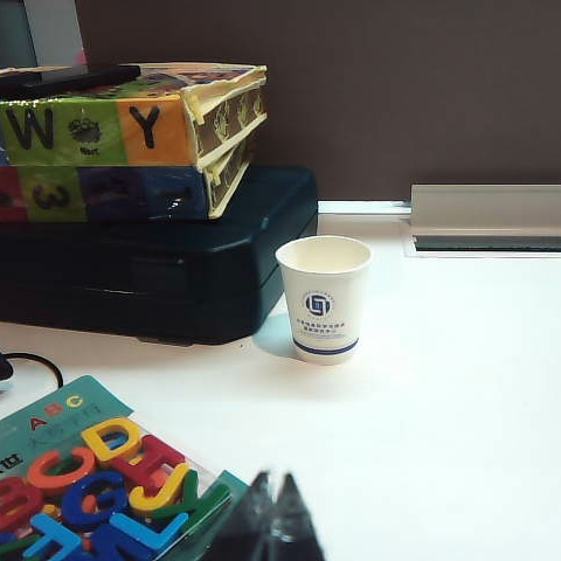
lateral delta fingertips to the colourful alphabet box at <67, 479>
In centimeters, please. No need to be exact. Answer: I'd say 12 cm to the left.
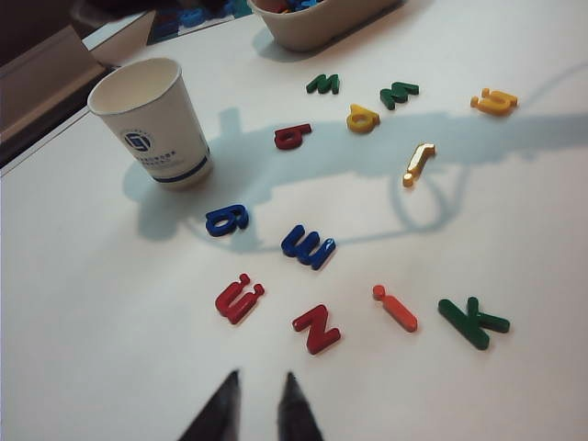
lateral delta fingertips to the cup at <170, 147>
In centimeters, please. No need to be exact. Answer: I'd say 9 cm to the left.
